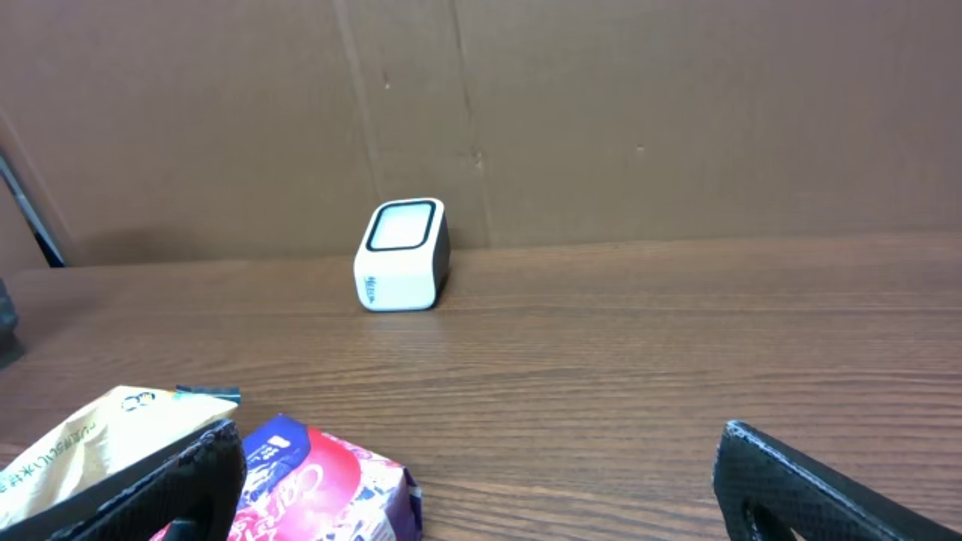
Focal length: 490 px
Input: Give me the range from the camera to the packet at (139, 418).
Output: I'd estimate 34.3 centimeters.
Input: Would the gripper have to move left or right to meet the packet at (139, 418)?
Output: Going by the photo, left.
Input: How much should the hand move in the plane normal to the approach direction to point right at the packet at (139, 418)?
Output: You'd move 24.1 centimeters to the left and 16.8 centimeters down.
